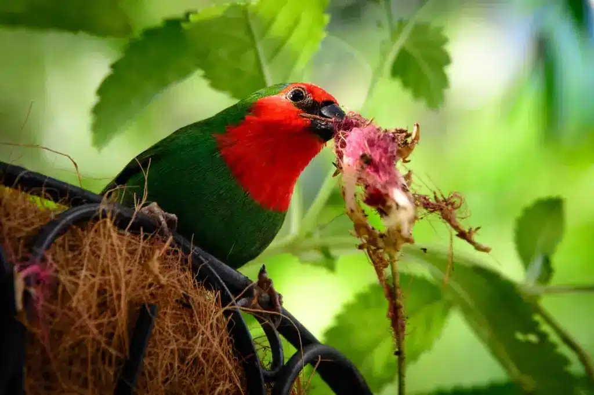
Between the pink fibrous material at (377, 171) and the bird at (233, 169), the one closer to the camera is the pink fibrous material.
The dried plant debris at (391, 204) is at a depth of 192 millimetres.
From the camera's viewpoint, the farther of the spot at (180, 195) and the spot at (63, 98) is the spot at (63, 98).
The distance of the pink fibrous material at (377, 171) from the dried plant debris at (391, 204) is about 10 millimetres.
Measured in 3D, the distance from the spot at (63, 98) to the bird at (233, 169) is 109 millimetres.
